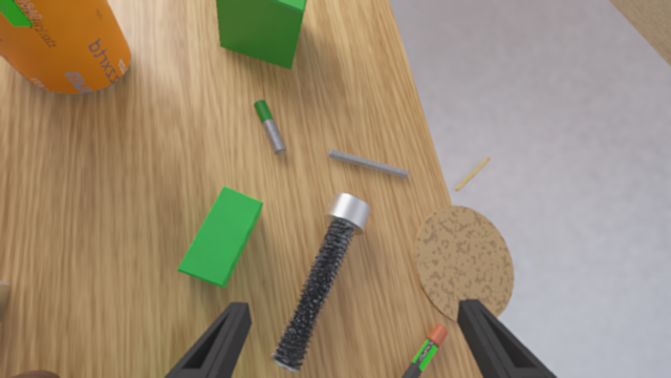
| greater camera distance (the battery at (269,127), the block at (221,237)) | The battery |
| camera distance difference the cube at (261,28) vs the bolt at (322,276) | 3.2 centimeters |
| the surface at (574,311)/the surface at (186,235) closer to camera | The surface at (186,235) |
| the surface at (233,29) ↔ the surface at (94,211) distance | 15.8 centimeters |
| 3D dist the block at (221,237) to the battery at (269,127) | 9.3 centimeters |
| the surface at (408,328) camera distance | 21.1 centimeters |
